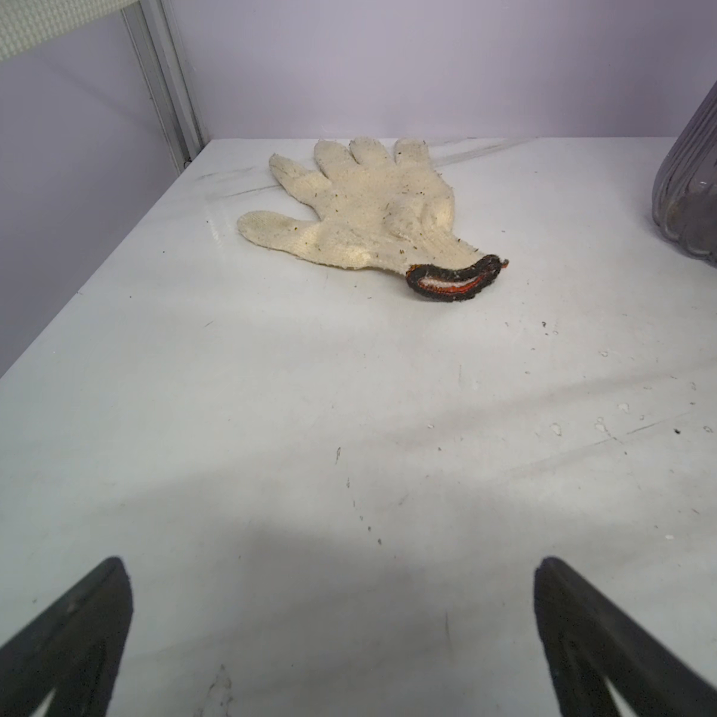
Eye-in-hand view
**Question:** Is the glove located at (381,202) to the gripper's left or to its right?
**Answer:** right

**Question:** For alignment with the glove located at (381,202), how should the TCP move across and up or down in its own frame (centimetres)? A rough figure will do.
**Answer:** right by 3, up by 5

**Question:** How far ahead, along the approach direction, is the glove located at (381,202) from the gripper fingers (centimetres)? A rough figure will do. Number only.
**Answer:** 25

